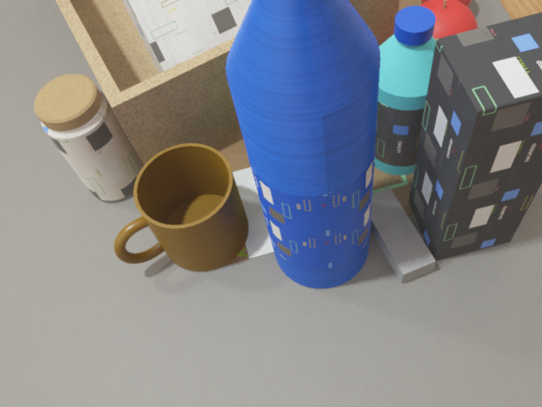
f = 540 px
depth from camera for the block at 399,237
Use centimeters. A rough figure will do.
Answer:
48 centimeters
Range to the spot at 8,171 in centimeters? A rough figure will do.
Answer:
60 centimeters
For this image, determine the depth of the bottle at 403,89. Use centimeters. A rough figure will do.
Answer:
44 centimeters
